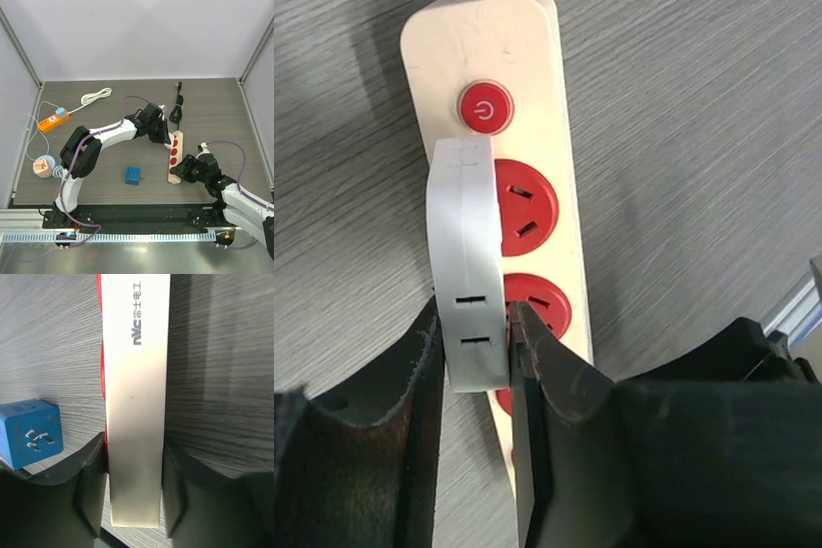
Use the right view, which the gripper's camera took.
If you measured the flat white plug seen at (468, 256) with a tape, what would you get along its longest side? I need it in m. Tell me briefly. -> Around 0.071 m long.
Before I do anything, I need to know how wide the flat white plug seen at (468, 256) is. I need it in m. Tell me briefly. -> About 0.017 m across.
